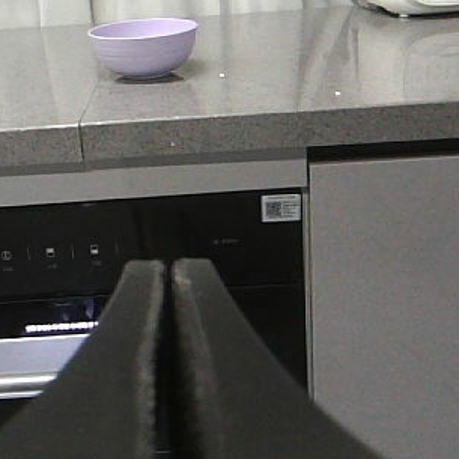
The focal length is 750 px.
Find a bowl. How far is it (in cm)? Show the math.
Position in the image: (136, 47)
Edge pixels: (94, 48), (191, 48)
Apparent size = 191 - 94 = 97 px
Actual size ≈ 11.5 cm
Distance = focal length * actual size / apparent size = 750 * 11.5 / 97 = 88.9 cm
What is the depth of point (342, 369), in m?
0.843
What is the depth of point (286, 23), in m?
1.219
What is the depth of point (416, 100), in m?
0.743
